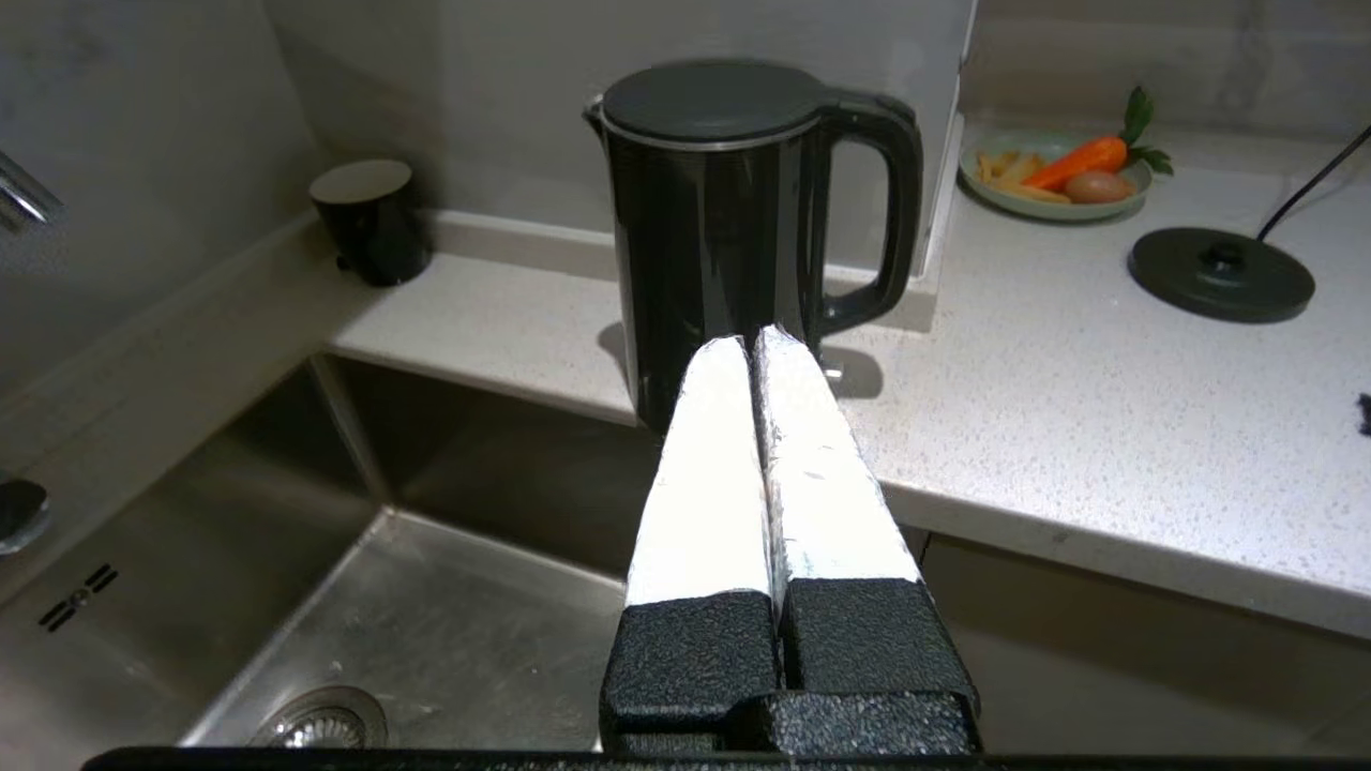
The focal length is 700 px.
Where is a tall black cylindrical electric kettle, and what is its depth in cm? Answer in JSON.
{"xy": [721, 130], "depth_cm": 36.2}
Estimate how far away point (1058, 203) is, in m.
0.70
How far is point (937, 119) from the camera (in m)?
0.49
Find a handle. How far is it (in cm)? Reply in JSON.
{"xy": [869, 119], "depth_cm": 38.0}
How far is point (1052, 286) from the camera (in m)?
0.63
